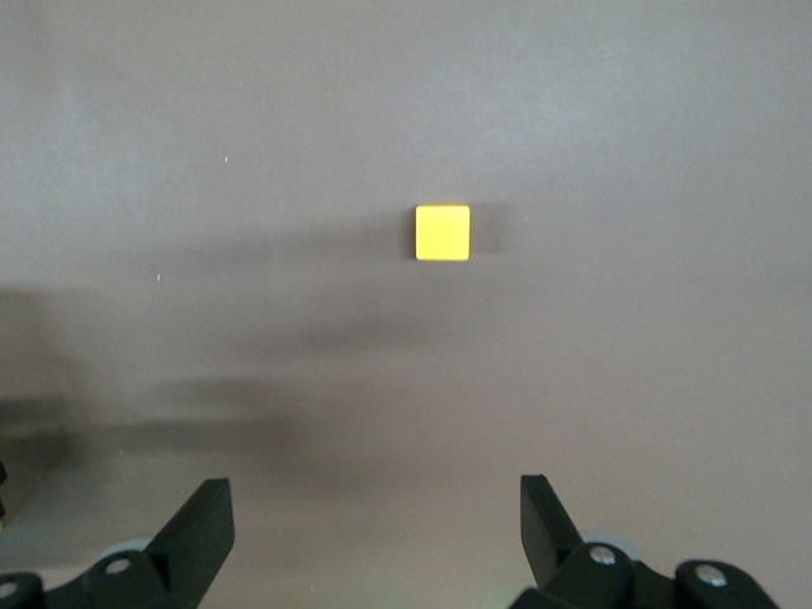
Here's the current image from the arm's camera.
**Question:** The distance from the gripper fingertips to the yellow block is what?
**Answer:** 0.334 meters

